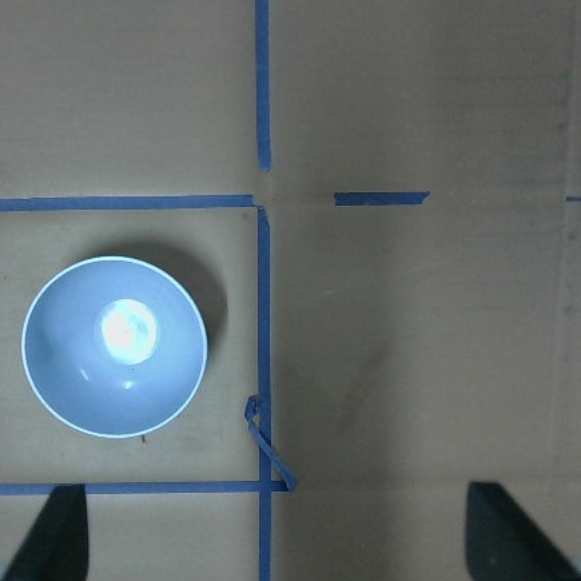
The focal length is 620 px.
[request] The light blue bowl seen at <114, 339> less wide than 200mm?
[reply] yes
